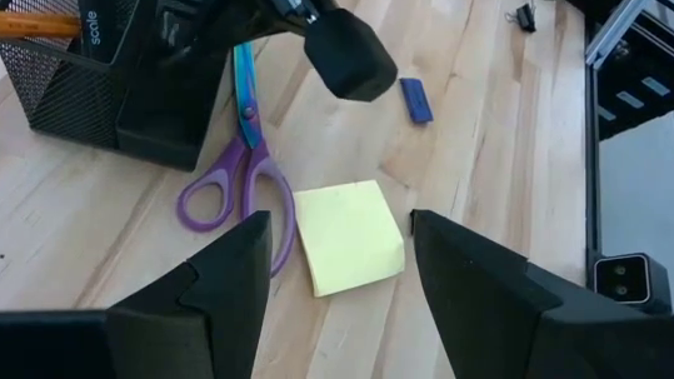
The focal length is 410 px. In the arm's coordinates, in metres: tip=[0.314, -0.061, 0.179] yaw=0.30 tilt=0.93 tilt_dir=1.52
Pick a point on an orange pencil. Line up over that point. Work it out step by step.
Orange pencil: at (16, 21)
Where the gripper would land: (208, 314)
Gap right in the image ≈ -0.121 m
Gap up in the image ≈ 0.111 m
Image right, in the arm's axes = (cos(yaw), sin(yaw)) = (cos(0.30), sin(0.30)) = (0.955, 0.296)
Image up, in the arm's axes = (-sin(yaw), cos(yaw)) = (-0.296, 0.955)
Move = gap right × image right + gap up × image up = -0.121 × (0.955, 0.296) + 0.111 × (-0.296, 0.955) = (-0.148, 0.070) m
Goal = tip + move = (0.314, -0.061) + (-0.148, 0.070) = (0.166, 0.009) m
Distance to move = √((-0.148)² + 0.070²) = 0.164 m
Already lined up (within 0.02 m)? 0.164 ≥ 0.02, so no
